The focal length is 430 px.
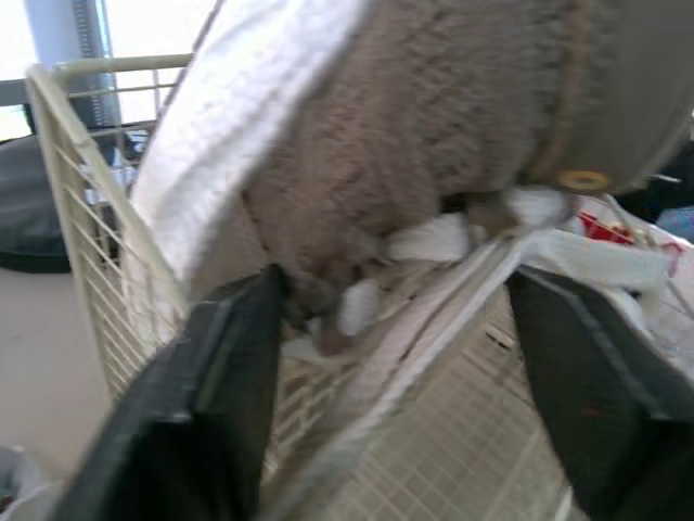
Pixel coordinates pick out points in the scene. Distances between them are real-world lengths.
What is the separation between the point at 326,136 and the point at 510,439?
299 mm

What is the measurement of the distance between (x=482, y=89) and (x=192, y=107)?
6.8 cm

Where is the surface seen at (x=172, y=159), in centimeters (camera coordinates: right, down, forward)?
(-4.5, -2.6, 10.9)

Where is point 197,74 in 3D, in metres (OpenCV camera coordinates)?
(-0.036, -0.044, 0.101)

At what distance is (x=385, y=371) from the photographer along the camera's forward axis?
0.09m

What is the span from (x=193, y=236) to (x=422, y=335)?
2.44 inches

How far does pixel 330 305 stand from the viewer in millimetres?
99

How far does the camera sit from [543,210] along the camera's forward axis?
0.09 m

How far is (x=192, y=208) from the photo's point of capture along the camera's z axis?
4.22 inches

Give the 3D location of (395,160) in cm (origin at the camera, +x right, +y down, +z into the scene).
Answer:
(0.8, -1.7, 7.4)

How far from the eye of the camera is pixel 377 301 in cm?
9.6

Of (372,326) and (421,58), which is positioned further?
(372,326)

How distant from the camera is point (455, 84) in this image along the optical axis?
0.219 ft

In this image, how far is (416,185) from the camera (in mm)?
77

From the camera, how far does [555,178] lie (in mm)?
84

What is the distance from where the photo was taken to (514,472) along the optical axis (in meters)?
0.29

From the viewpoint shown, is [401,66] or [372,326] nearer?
[401,66]

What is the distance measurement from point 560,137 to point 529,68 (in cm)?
1.4

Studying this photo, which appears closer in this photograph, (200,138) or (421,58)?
(421,58)

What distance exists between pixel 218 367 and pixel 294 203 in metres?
0.04

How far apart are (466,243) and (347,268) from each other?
0.083 ft
